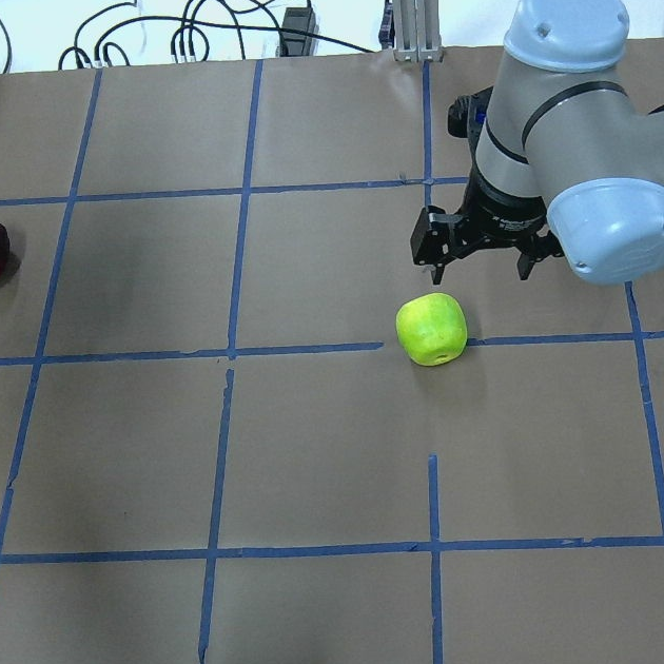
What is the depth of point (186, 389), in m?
0.876
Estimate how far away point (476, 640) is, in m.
0.744
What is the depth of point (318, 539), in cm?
79.5
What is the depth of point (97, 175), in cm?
102.3
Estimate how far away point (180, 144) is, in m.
1.036
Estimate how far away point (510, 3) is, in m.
1.218
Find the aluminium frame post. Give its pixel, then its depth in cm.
(414, 0), 97.5 cm
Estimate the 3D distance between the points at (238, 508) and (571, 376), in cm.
40.7
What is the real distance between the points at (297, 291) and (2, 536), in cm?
43.3
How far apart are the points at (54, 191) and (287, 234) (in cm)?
34.0
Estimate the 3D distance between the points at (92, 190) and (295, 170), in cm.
27.9
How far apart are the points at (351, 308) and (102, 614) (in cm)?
43.6
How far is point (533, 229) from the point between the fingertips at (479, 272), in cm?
13.0
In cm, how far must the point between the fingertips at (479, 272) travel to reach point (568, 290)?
18.8
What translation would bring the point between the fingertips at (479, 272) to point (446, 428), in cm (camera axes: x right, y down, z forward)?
-3.0, 16.9, 7.9
